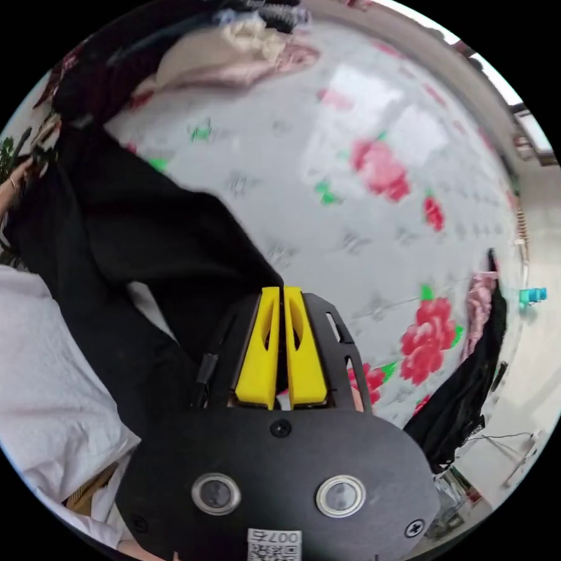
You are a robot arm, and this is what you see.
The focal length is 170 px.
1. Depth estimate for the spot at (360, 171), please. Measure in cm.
Roughly 30.6 cm.
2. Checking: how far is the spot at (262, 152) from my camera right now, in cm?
Roughly 28.4 cm.
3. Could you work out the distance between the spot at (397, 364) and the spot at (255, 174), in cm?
Roughly 50.5 cm.
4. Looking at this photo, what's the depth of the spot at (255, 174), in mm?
Roughly 284 mm.
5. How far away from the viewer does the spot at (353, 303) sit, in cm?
Roughly 31.2 cm.
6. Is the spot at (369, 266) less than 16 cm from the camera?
No.
